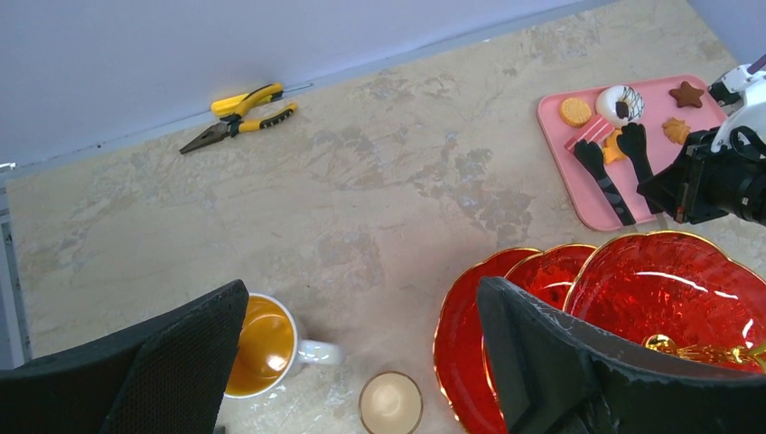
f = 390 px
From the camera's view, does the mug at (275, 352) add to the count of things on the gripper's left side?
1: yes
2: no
1

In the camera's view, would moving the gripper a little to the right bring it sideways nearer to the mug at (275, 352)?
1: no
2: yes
1

